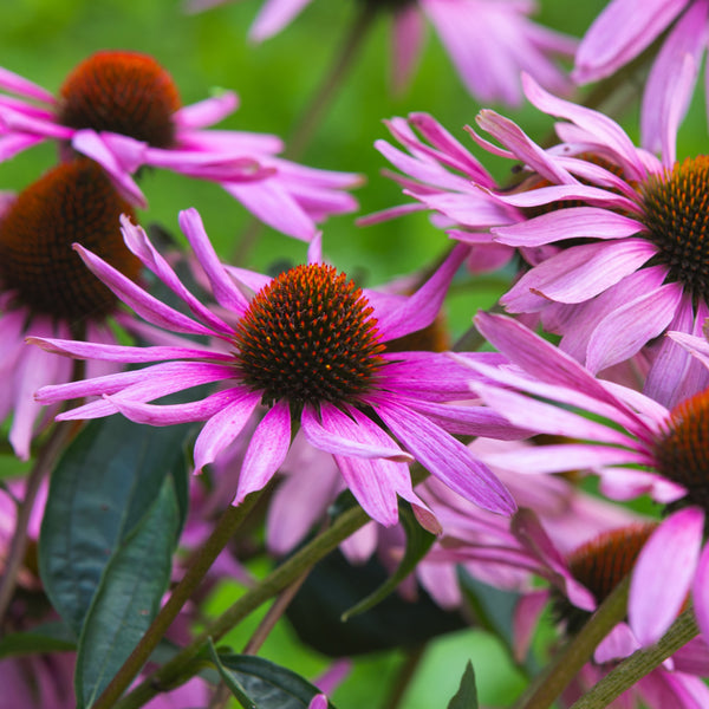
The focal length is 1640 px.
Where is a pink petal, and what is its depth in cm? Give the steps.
Location: (568, 227)
Edge pixels: (493, 233), (641, 222)
Size in the image = sqrt((641 - 493)^2 + (233 - 222)^2) = 148 px
True size ≈ 3.2 cm
Depth = focal length * true size / size in the image = 1640 * 3.2 / 148 = 35.5 cm
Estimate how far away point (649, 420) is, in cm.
32.3
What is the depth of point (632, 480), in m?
0.294
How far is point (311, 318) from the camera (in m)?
0.365
